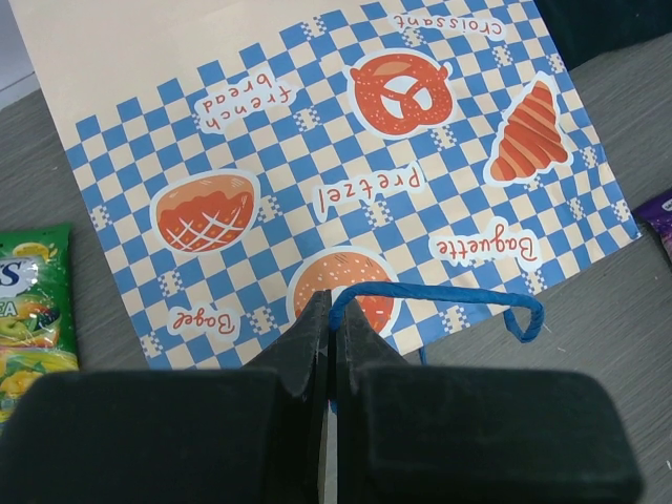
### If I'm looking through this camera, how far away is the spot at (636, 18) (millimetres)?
388 mm.

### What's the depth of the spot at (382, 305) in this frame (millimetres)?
186 mm.

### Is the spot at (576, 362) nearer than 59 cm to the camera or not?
Yes.

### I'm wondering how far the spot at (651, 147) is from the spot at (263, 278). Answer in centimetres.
42.5 cm.

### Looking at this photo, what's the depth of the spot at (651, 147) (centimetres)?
40.6 cm.

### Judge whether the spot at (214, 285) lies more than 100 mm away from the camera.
Yes.

